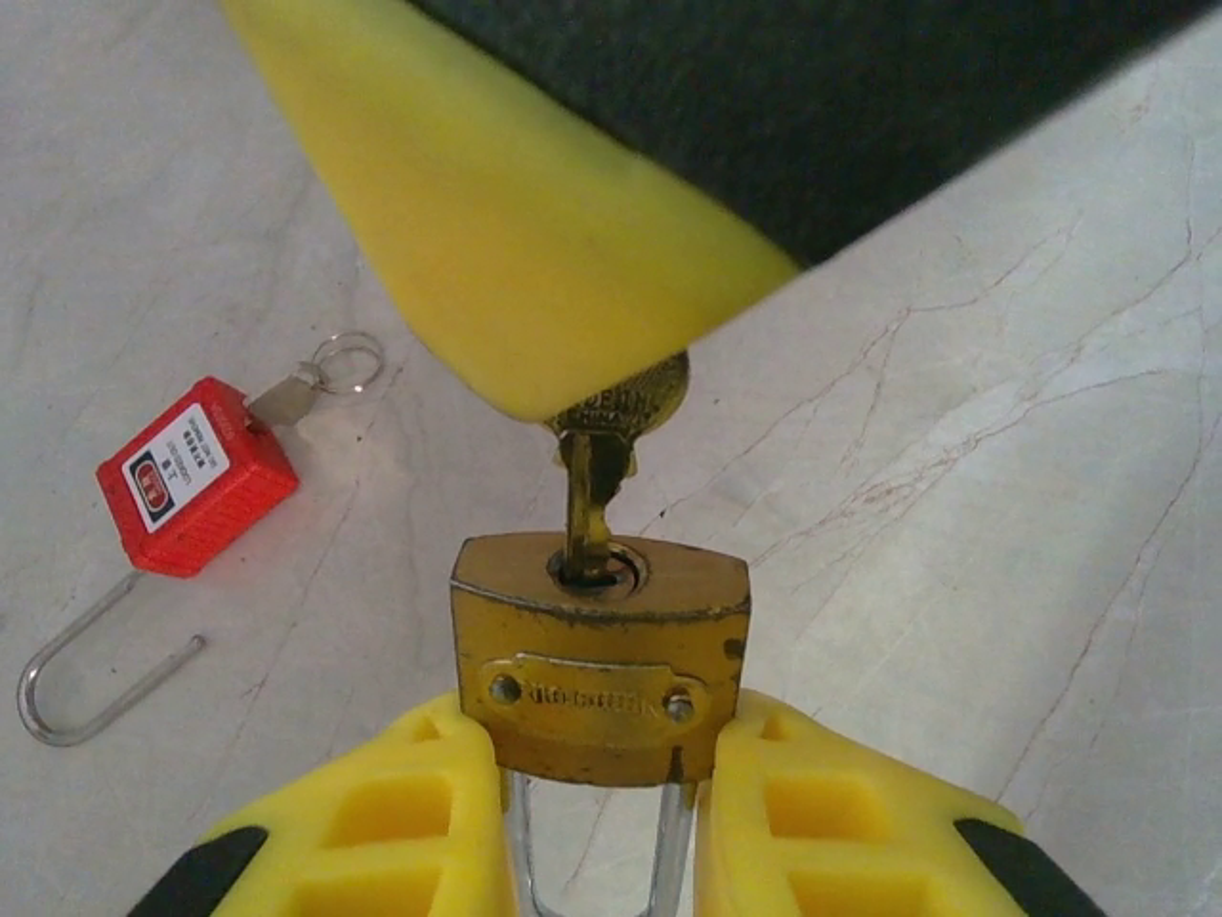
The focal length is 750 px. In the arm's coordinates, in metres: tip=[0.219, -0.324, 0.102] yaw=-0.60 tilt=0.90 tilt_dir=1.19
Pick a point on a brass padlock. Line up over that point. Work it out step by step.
Brass padlock: pixel (598, 660)
Spot straight below the gripper: (606, 744)
Offset right in the picture ≈ 0.007 m
Offset up in the picture ≈ 0.006 m
Picture right, in the arm's axes = (cos(yaw), sin(yaw)) = (cos(-0.60), sin(-0.60)) = (0.825, -0.565)
Picture up, in the arm's axes = (-sin(yaw), cos(yaw)) = (0.565, 0.825)
Move = offset right · picture right + offset up · picture up = 0.007 · (0.825, -0.565) + 0.006 · (0.565, 0.825) = (0.009, 0.001) m
Goal = tip + move = (0.219, -0.324) + (0.009, 0.001) = (0.228, -0.323) m
Length of the move = √(0.009² + 0.001²) = 0.009 m
Lined up before moving (within 0.02 m)? 0.009 < 0.02, so yes
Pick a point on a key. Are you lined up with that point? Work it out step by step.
Key: pixel (590, 488)
Spot straight below the gripper: (606, 744)
Offset right in the picture ≈ 0.008 m (measured parallel to the ground, though from here the point appears left of the landing spot)
Offset up in the picture ≈ 0.021 m
Picture right, in the arm's axes = (cos(yaw), sin(yaw)) = (cos(-0.60), sin(-0.60)) = (0.825, -0.565)
Picture up, in the arm's axes = (-sin(yaw), cos(yaw)) = (0.565, 0.825)
Move = offset right · picture right + offset up · picture up = 0.008 · (0.825, -0.565) + 0.021 · (0.565, 0.825) = (0.018, 0.013) m
Goal = tip + move = (0.219, -0.324) + (0.018, 0.013) = (0.237, -0.311) m
Length of the move = √(0.018² + 0.013²) = 0.022 m
Lined up (within 0.02 m)? 0.022 ≥ 0.02, so no
